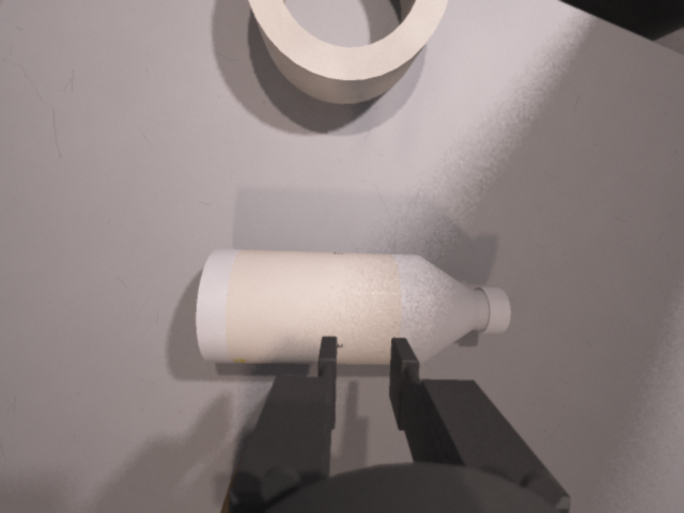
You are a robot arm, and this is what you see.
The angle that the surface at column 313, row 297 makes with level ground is 26°.
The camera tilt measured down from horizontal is 79°.
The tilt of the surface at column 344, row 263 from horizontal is 67°.
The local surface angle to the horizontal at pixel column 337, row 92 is 90°.
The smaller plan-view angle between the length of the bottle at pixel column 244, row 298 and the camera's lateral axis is 2°.
